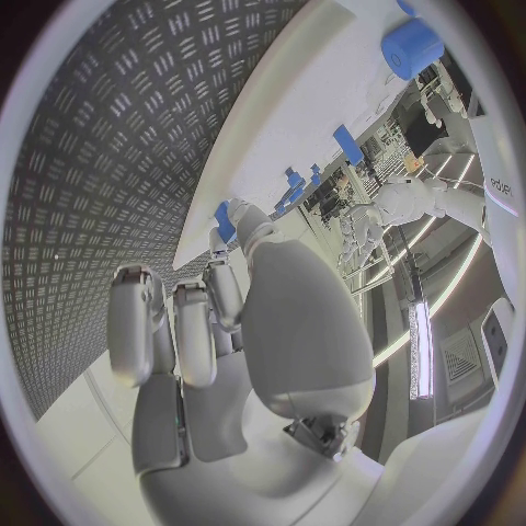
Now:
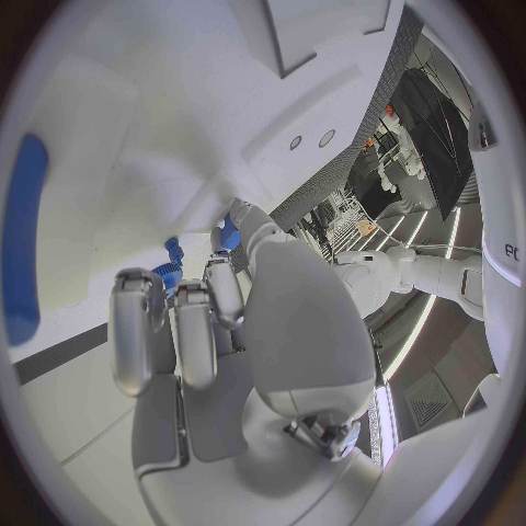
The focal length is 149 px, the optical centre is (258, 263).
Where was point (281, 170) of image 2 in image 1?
[358, 129]
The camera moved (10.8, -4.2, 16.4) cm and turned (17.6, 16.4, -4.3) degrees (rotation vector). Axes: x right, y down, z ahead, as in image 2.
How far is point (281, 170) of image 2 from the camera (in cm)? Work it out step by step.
Same point in image 1: (358, 129)
Lens distortion: too large to triangulate
Depth by eye ≈ 13.8 cm
